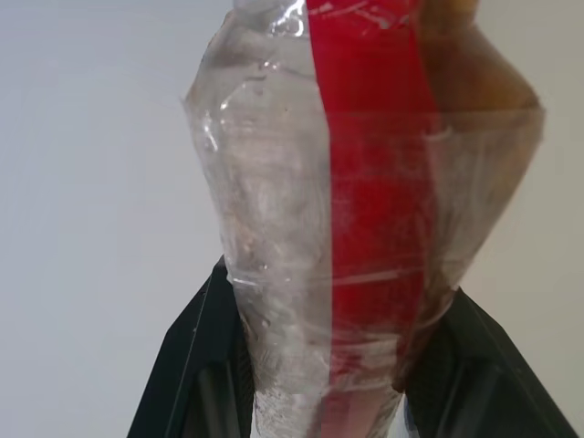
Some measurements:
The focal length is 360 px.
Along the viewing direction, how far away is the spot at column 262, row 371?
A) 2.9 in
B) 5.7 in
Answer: A) 2.9 in
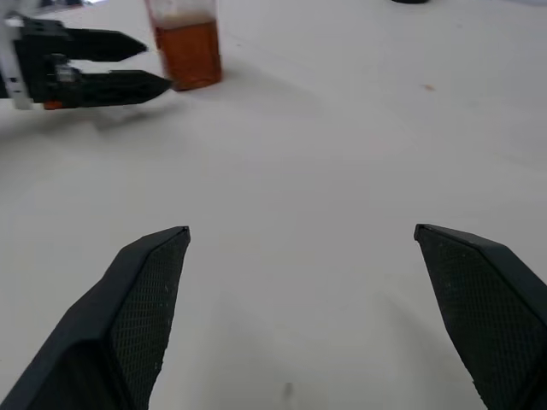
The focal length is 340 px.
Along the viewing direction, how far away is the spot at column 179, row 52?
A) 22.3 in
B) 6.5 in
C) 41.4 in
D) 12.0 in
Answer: D) 12.0 in
